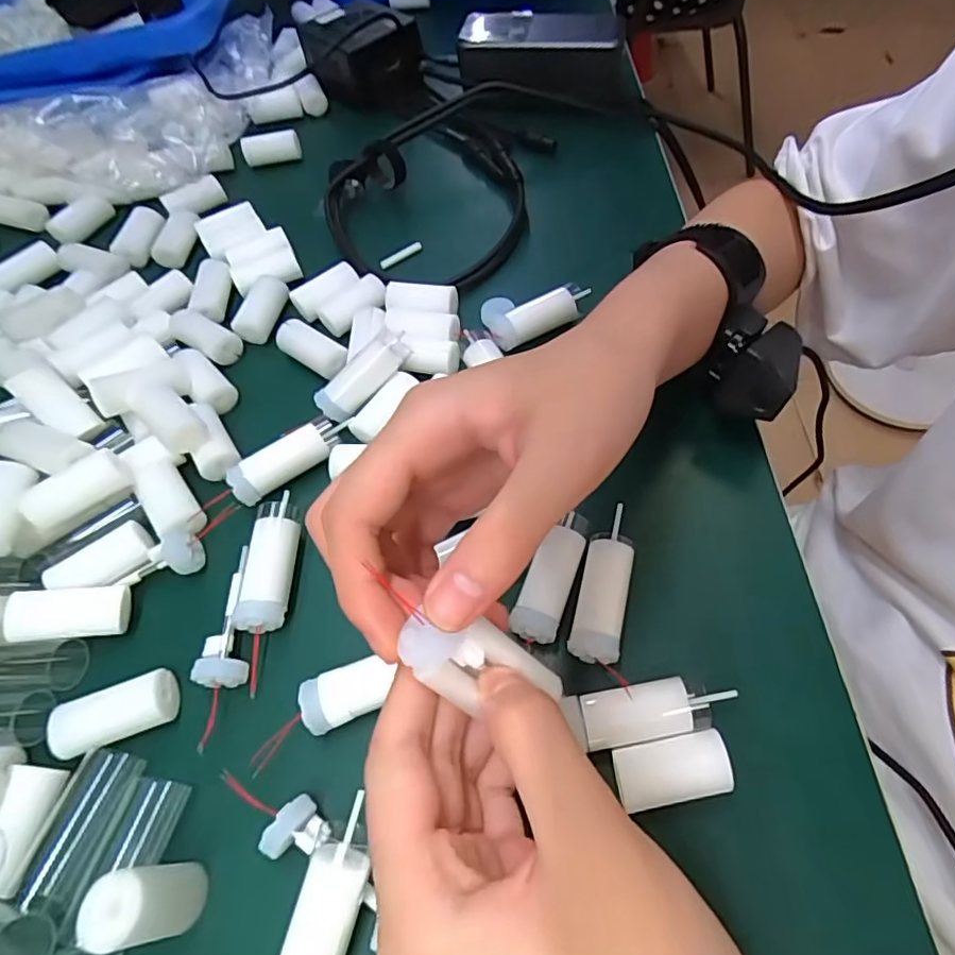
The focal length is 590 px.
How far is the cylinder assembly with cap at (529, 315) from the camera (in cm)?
34.8
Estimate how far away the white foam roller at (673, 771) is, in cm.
22.3
